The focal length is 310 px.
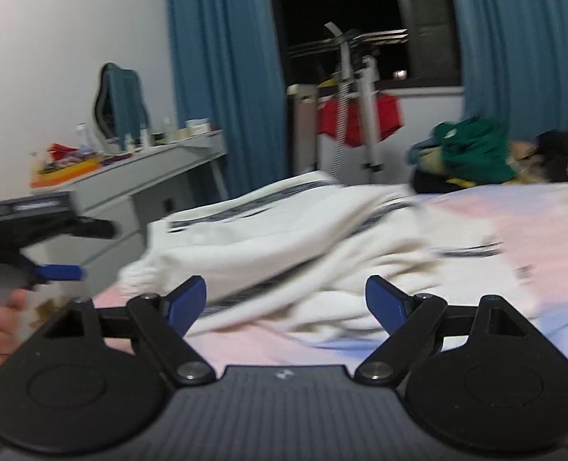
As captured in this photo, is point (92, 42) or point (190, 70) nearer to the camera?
point (92, 42)

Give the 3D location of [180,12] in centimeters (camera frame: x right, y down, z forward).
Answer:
(-77.6, -158.6, 180.2)

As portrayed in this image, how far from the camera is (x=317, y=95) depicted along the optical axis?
52.98 inches

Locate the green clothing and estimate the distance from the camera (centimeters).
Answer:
(476, 152), 117.9 centimeters

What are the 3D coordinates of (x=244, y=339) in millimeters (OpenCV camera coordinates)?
(-48, 132, 362)

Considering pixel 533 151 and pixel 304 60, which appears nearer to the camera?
pixel 533 151

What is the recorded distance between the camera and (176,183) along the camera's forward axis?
220.4 centimetres

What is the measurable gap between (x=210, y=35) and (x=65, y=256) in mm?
1679

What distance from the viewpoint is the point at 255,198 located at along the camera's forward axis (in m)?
0.64

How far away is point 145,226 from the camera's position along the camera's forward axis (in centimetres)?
195.3

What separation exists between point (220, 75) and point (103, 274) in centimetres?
148.6

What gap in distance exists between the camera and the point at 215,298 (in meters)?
0.39

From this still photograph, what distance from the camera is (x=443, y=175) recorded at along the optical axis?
4.265 ft

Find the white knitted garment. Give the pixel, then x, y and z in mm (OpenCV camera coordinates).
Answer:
(281, 240), at (-3, 12, 368)

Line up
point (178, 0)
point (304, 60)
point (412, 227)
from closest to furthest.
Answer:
1. point (412, 227)
2. point (178, 0)
3. point (304, 60)

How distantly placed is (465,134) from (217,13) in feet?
5.66

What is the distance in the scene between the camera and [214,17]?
174.8cm

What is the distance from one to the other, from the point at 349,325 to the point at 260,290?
122 millimetres

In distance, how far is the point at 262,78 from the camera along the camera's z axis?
1.83 meters
